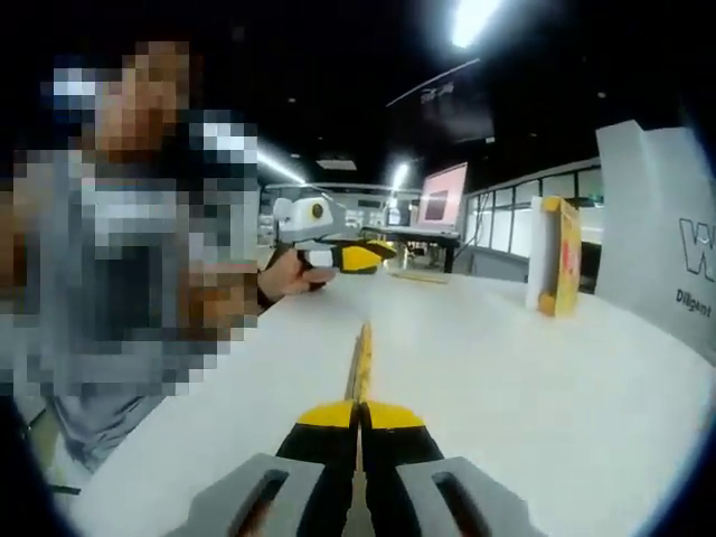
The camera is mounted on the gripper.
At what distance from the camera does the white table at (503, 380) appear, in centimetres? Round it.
About 17 centimetres.
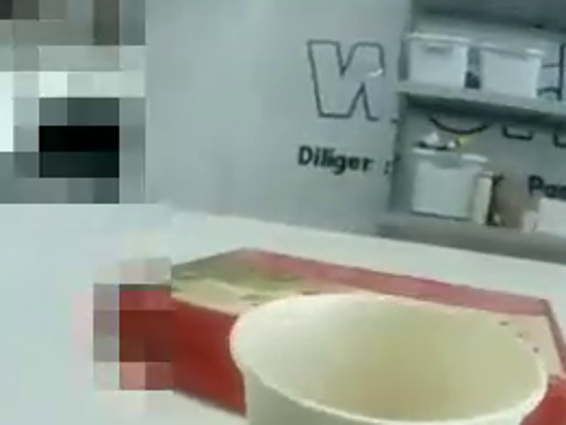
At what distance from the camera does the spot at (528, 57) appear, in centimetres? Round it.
About 184 centimetres.
